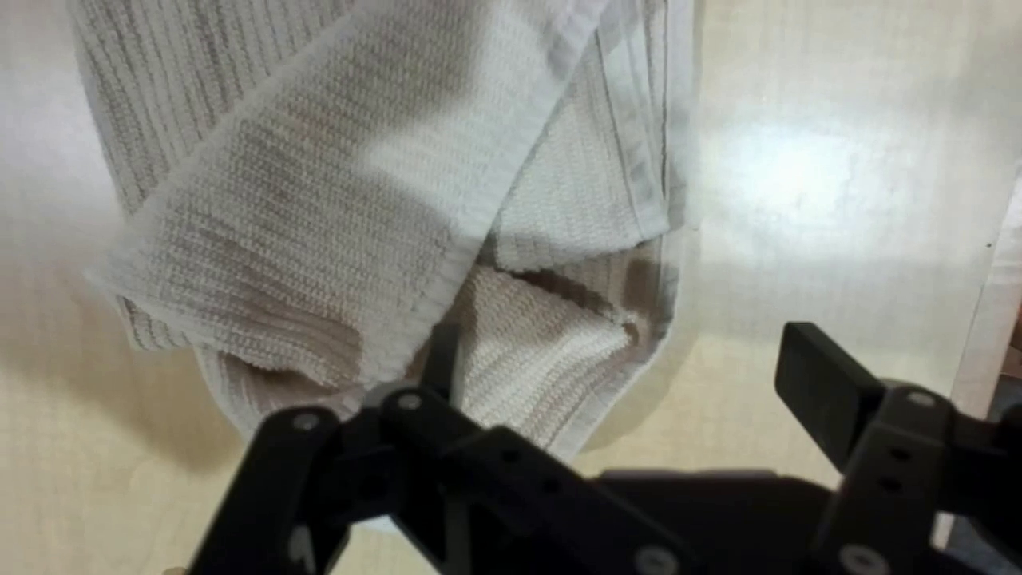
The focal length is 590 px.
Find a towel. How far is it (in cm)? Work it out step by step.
Location: (392, 162)
Edge pixels: (124, 228), (671, 228)
Span in the image = 671 - 124 = 547 px
Actual span: about 19.9 cm
Distance from the camera = focal length * actual span / span in the image = 590 * 19.9 / 547 = 21.5 cm
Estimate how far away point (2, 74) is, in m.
0.226
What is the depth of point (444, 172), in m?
0.221
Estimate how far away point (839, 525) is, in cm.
7.5
